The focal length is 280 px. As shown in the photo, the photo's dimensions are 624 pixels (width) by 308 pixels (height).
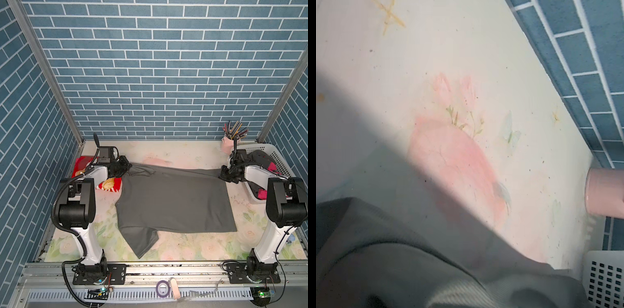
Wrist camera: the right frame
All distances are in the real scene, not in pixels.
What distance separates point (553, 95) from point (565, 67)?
1.77 inches

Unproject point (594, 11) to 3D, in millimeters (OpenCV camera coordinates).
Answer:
(137, -154, 358)

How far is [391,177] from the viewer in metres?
0.18

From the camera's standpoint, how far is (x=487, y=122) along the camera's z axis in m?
0.29

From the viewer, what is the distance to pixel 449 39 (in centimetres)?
23.5

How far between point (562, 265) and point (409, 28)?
1.561 ft

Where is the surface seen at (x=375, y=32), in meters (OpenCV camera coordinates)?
(-0.062, -0.073, 0.168)

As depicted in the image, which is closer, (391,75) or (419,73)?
(391,75)

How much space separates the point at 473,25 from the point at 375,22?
12.0 cm

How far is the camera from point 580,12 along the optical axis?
0.36 metres

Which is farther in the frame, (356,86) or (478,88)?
(478,88)

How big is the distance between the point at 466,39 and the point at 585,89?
314 millimetres

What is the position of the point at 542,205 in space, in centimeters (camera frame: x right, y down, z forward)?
(9.8, 7.2, 43.7)

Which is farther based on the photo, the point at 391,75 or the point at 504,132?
the point at 504,132

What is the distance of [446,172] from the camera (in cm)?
23.8

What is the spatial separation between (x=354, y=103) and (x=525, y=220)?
29.3cm

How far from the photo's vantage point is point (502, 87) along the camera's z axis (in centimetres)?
31.7

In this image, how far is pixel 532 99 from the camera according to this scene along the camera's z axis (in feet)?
1.27

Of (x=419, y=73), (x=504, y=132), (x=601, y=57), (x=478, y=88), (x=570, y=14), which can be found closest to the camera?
(x=419, y=73)

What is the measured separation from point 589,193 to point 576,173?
7.2cm

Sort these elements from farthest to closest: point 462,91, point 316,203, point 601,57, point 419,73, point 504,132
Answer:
point 601,57, point 504,132, point 462,91, point 419,73, point 316,203

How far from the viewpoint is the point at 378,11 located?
0.556 ft

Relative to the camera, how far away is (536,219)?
1.392ft
